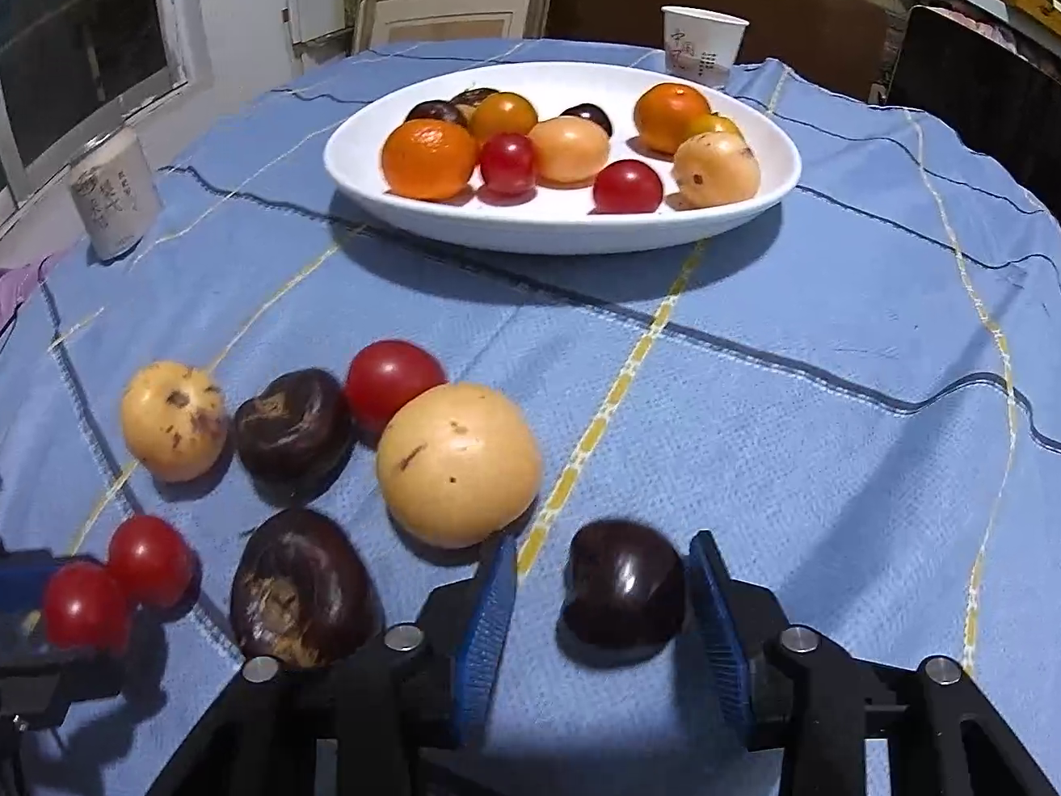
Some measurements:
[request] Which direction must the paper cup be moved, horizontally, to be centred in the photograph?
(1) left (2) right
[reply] (1)
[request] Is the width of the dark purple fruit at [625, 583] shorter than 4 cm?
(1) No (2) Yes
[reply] (2)
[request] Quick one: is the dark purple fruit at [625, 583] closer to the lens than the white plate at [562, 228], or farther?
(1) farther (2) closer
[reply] (2)
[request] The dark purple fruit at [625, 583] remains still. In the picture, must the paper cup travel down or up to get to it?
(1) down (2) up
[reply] (1)
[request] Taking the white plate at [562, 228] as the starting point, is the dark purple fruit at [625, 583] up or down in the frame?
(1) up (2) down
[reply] (2)
